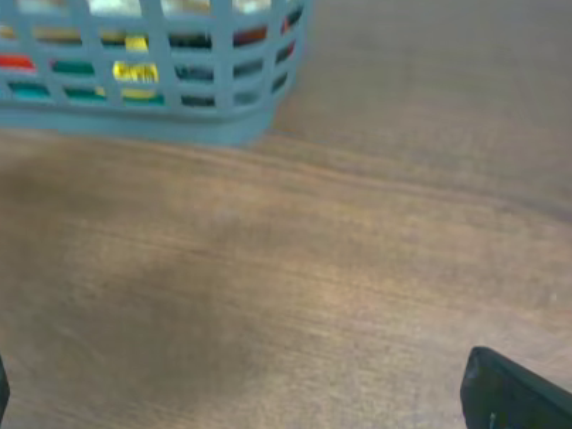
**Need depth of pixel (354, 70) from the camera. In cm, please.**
37.1

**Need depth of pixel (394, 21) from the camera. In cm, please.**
41.2

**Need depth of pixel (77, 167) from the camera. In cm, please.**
30.0

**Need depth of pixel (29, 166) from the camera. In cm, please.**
29.8

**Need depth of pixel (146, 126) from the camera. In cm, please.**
30.1

